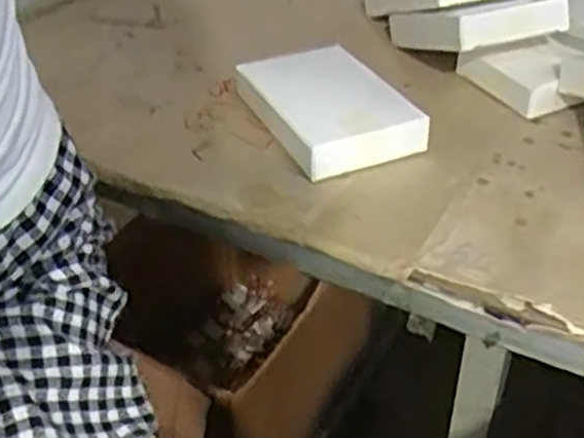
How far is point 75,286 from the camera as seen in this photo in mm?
343

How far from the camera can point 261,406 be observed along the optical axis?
1.213 m

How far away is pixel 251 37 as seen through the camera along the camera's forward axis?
549 mm

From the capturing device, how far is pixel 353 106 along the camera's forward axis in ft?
1.431

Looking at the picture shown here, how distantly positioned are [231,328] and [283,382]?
122mm

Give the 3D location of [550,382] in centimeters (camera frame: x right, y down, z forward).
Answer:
(35.4, 22.5, 104.0)

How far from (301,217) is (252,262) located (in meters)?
0.861

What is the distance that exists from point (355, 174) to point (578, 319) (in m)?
0.141

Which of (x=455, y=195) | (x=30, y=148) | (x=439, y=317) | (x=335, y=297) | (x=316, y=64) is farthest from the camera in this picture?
(x=335, y=297)

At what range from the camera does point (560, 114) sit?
1.502 feet

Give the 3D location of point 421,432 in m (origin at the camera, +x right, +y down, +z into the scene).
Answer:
(0.195, 0.322, 1.152)

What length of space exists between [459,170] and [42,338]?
0.745 ft

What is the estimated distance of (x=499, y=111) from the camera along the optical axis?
0.469 meters

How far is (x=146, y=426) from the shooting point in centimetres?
34.4

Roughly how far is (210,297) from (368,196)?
910 mm

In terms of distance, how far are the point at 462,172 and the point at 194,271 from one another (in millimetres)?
918

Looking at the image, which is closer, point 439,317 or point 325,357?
point 439,317

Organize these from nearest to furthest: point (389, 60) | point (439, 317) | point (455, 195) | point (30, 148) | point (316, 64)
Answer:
point (30, 148), point (439, 317), point (455, 195), point (316, 64), point (389, 60)

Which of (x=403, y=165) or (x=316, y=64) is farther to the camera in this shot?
(x=316, y=64)

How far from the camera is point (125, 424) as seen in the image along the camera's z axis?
34.0 centimetres

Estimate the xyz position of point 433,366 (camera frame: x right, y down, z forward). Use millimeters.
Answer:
(212, 221, 1145)

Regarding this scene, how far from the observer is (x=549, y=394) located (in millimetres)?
1046

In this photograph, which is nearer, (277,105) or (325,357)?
(277,105)
